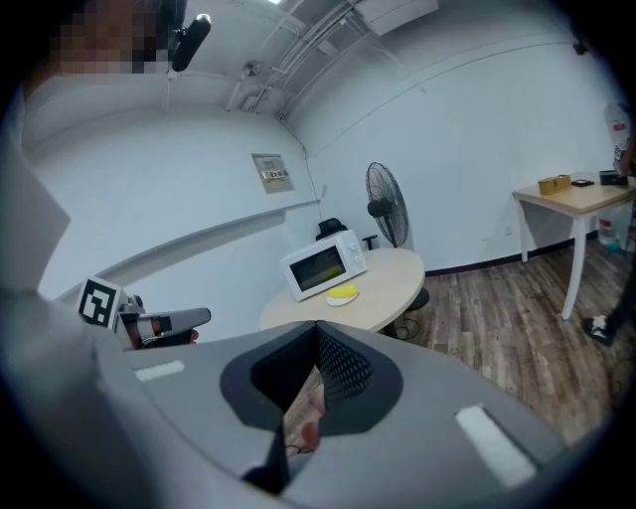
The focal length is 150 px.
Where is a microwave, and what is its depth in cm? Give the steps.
Position in the image: (332, 260)
Opposite edges: (288, 280), (361, 248)
Size in pixels = sqrt((361 - 288)^2 + (280 - 248)^2) = 80 px
True size ≈ 43.3 cm
Distance from the camera = focal length * true size / size in pixels = 150 * 43.3 / 80 = 81.2 cm
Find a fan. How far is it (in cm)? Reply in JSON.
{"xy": [388, 207], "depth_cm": 124.7}
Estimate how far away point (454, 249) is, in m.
1.359
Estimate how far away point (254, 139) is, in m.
1.585
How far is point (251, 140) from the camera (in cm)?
155.2
